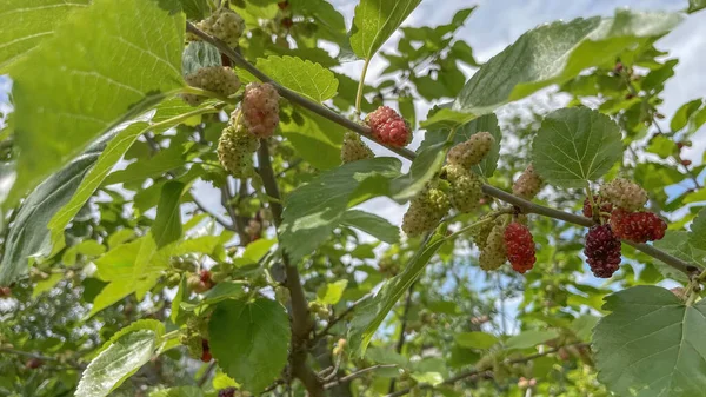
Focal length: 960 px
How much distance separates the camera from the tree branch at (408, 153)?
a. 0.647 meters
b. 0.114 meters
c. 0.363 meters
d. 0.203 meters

c.

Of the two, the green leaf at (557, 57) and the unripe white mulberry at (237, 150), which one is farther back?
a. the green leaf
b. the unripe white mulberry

b.

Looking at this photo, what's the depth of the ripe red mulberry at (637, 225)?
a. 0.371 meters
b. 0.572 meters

a.

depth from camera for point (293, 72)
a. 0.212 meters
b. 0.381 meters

b.

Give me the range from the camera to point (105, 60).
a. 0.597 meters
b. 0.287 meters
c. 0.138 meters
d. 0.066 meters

b.

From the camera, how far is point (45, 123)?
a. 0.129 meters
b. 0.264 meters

b.

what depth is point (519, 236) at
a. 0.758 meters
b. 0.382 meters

b.

